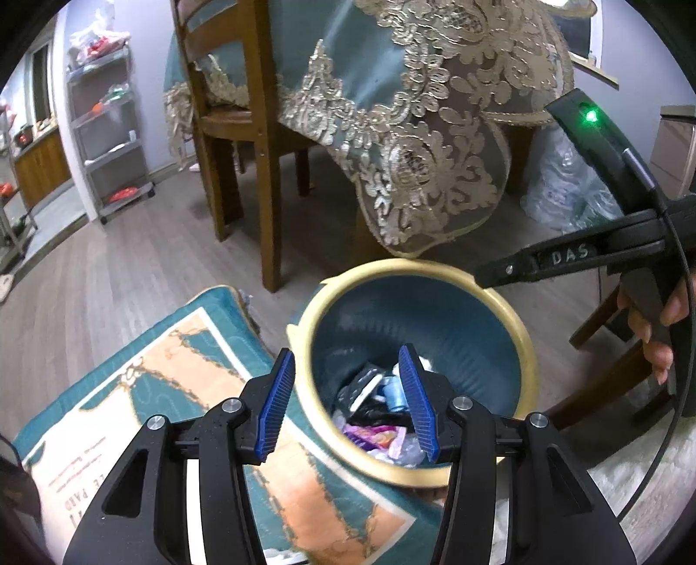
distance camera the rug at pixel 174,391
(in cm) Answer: approximately 22.7 centimeters
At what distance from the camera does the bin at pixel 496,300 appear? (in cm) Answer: approximately 29.4 centimeters
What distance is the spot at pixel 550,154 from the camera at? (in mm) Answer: approximately 811 millimeters
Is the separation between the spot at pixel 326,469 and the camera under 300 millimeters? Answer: yes
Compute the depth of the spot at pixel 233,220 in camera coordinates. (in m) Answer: approximately 0.841 meters
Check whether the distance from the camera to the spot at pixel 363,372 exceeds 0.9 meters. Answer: no
